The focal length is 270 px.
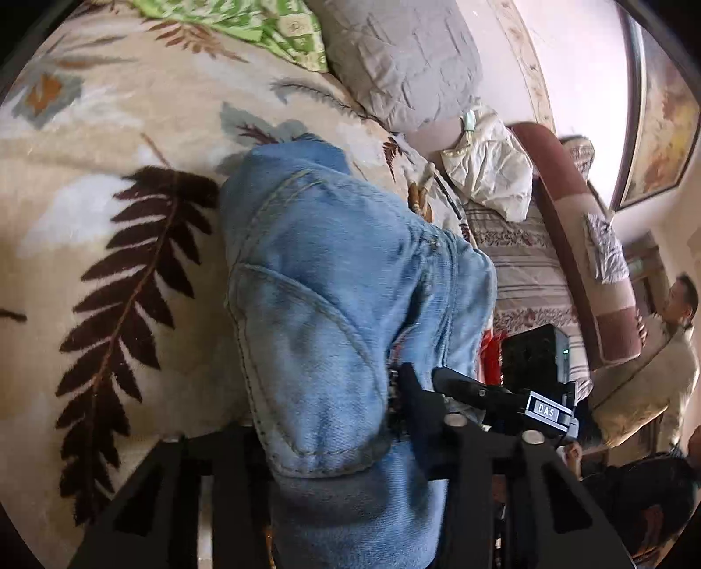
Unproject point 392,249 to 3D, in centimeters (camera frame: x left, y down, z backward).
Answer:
(-2.1, -2.4, -12.6)

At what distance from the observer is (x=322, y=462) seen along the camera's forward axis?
0.239 feet

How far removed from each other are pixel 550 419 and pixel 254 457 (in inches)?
7.21

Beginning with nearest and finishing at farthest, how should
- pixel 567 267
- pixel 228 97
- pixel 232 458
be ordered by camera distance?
pixel 232 458 → pixel 228 97 → pixel 567 267

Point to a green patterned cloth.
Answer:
(262, 26)

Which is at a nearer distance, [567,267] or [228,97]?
[228,97]

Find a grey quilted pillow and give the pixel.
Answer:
(403, 61)

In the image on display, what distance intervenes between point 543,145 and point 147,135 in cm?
119.7

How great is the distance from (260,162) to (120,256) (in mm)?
81

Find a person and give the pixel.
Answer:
[675,315]

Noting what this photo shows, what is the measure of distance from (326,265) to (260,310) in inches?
1.14

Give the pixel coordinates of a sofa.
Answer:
(578, 244)

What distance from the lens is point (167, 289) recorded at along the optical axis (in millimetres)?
104

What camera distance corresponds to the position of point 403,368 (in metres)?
0.112

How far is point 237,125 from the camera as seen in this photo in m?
0.165

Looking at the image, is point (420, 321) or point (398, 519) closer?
point (398, 519)

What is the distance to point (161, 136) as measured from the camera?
11.0 centimetres

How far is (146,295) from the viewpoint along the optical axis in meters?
0.095

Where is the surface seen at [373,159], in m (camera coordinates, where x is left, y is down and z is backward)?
(-0.036, -0.203, -0.348)

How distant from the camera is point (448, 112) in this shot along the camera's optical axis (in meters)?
0.475

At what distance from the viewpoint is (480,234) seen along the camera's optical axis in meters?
0.712
